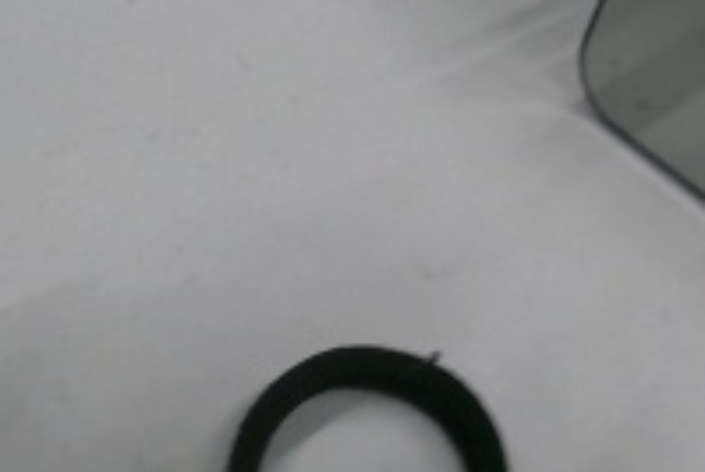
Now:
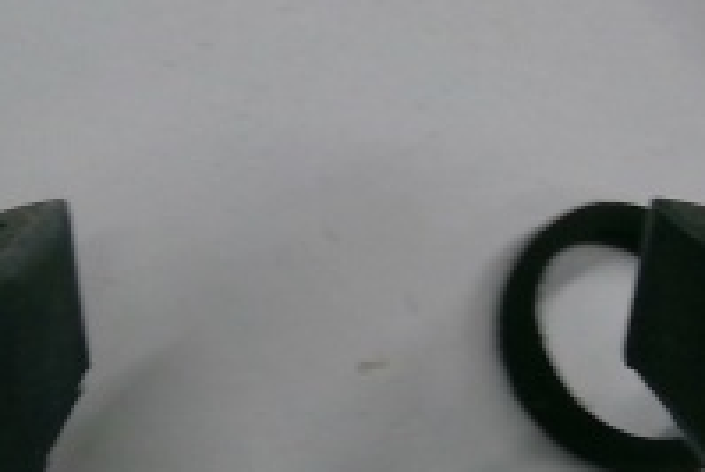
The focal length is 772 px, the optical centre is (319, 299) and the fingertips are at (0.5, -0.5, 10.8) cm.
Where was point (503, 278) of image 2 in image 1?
[234, 436]
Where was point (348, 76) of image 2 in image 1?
[108, 221]
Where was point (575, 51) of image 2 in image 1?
[355, 176]
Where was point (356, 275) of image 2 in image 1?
[81, 440]
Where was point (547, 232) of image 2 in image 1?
[288, 382]
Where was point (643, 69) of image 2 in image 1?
[425, 190]
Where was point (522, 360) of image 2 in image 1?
out of view
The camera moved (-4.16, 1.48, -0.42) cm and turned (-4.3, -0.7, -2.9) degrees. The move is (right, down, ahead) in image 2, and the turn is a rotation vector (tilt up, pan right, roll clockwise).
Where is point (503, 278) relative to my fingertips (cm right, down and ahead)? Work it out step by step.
Same point in image 1: (234, 436)
Lens distortion: small
Without the rotation = (234, 436) rotated by (4.3, 0.7, 2.9) degrees = (239, 373)
Shift in x = 239 − 503 = -264 px
Pixels from centre = 239 − 319 = -80 px
Depth = (focal length × move right − pixels from centre × move ahead) ÷ shift = (772 × (-4.16) − (-80) × (-0.42)) ÷ (-264) = (-3211.52 − 33.6) ÷ (-264) = -3245.12 ÷ (-264) = 12.3 cm
Right of the camera = (x − centre x) × depth ÷ focal length = (503 − 319) × 12.3 ÷ 772 = 2.9 cm
Down from the camera = (y − centre y) × depth ÷ focal length = (278 − 299) × 12.3 ÷ 772 = -0.3 cm
Offset = (right, down, depth) − fingertips = (2.9, -0.3, 12.3) − (0.5, -0.5, 10.8) = (2.4, 0.2, 1.5) cm
If I closed now, would that point be between the fingertips? maybe
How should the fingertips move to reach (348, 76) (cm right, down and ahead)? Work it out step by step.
Same point in image 1: (108, 221)
Lens distortion: small
Without the rotation = (108, 221) rotated by (4.3, 0.7, 2.9) degrees = (122, 152)
Shift in x = 122 − 348 = -226 px
Pixels from centre = 122 − 319 = -197 px
Depth = (focal length × move right − pixels from centre × move ahead) ÷ shift = (772 × (-4.16) − (-197) × (-0.42)) ÷ (-226) = (-3211.52 − 82.74) ÷ (-226) = -3294.26 ÷ (-226) = 14.6 cm
Right of the camera = (x − centre x) × depth ÷ focal length = (348 − 319) × 14.6 ÷ 772 = 0.5 cm
Down from the camera = (y − centre y) × depth ÷ focal length = (76 − 299) × 14.6 ÷ 772 = -4.2 cm
Offset = (right, down, depth) − fingertips = (0.5, -4.2, 14.6) − (0.5, -0.5, 10.8) = (0.0, -3.7, 3.8) cm
If I closed now, would that point be between the fingertips? no
